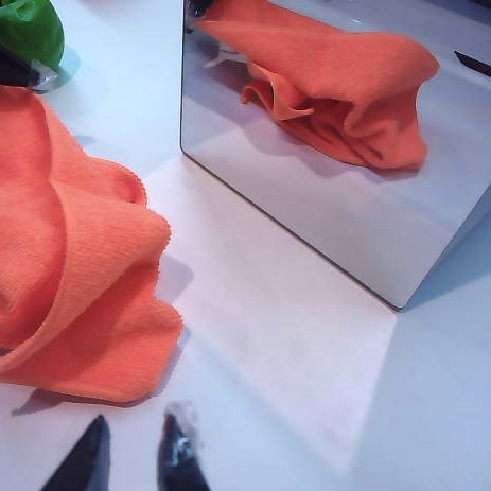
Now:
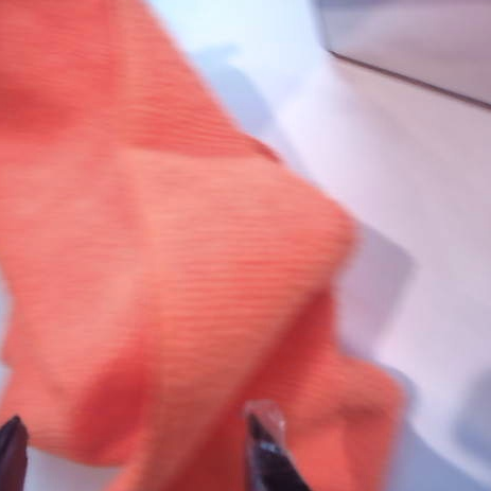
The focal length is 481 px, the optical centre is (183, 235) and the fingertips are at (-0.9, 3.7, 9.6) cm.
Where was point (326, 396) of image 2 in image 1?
[138, 316]
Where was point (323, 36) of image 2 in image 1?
[181, 141]
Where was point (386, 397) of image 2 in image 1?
[176, 319]
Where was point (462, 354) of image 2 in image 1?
[217, 320]
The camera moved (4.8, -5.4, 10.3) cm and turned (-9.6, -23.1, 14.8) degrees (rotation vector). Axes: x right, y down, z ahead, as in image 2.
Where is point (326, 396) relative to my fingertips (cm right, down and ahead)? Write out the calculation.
Same point in image 1: (138, 316)
Lens distortion: small
With the camera's turn undone = (138, 316) rotated by (9.6, 23.1, -14.8) degrees = (347, 220)
Disparity in y = 220 - 396 = -176 px
Pixels from centre = 220 - 235 = -15 px
Depth = (focal length * move down - pixels from centre * move ahead) / disparity = (481 * (-5.4) - (-15) * 10.3) / (-176) = (-2597.4 - (-154.5)) / (-176) = -2442.9 / (-176) = 13.9 cm
Right of the camera = (x - centre x) * depth / focal length = (326 - 183) * 13.9 / 481 = 4.1 cm
Down from the camera = (y - centre y) * depth / focal length = (396 - 235) * 13.9 / 481 = 4.7 cm
From the fingertips = (right, down, depth) - fingertips = (4.1, 4.7, 13.9) - (-0.9, 3.7, 9.6) = (5.0, 1.0, 4.3) cm
Between the fingers? no
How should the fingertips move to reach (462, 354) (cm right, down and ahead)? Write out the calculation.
Same point in image 1: (217, 320)
Lens distortion: small
With the camera's turn undone = (217, 320) rotated by (9.6, 23.1, -14.8) degrees = (439, 204)
Disparity in y = 204 - 354 = -150 px
Pixels from centre = 204 - 235 = -31 px
Depth = (focal length * move down - pixels from centre * move ahead) / disparity = (481 * (-5.4) - (-31) * 10.3) / (-150) = (-2597.4 - (-319.3)) / (-150) = -2278.1 / (-150) = 15.2 cm
Right of the camera = (x - centre x) * depth / focal length = (462 - 183) * 15.2 / 481 = 8.8 cm
Down from the camera = (y - centre y) * depth / focal length = (354 - 235) * 15.2 / 481 = 3.8 cm
From the fingertips = (right, down, depth) - fingertips = (8.8, 3.8, 15.2) - (-0.9, 3.7, 9.6) = (9.7, 0.1, 5.6) cm
Between the fingers? no
